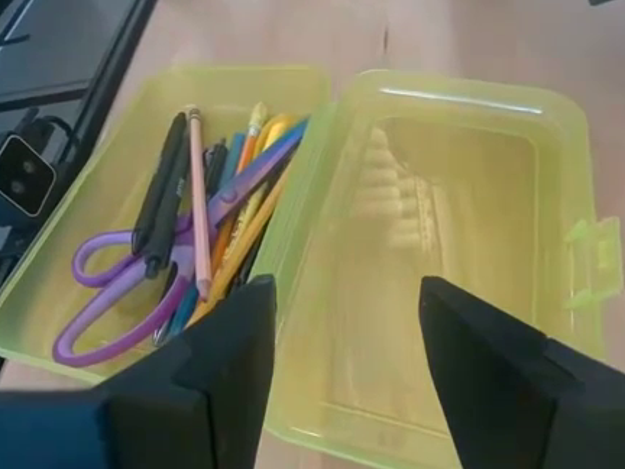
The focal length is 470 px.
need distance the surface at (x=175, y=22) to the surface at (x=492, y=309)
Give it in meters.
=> 0.469 m
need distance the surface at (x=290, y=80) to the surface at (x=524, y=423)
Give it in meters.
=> 0.274 m
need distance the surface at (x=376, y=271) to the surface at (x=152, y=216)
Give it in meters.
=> 0.127 m
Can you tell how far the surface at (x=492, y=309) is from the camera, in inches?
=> 3.4 in
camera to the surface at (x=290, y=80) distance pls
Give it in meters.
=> 0.304 m
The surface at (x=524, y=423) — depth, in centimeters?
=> 6.5 cm
